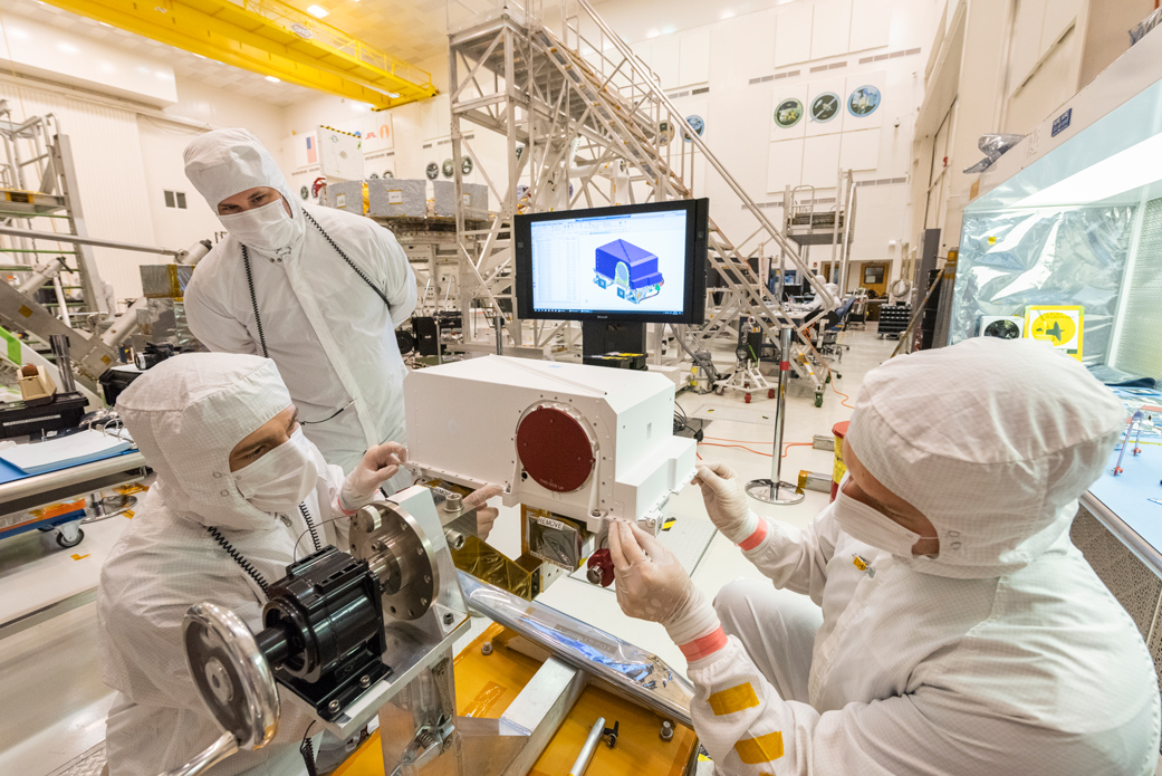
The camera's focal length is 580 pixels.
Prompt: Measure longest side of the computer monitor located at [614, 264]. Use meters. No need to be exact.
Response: 0.55 m

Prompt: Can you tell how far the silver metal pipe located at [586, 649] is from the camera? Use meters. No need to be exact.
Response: 1.03 m

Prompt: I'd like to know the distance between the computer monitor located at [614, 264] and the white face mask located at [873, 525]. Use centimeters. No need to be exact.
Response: 114 cm

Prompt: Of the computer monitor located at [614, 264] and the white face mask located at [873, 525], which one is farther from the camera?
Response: the computer monitor

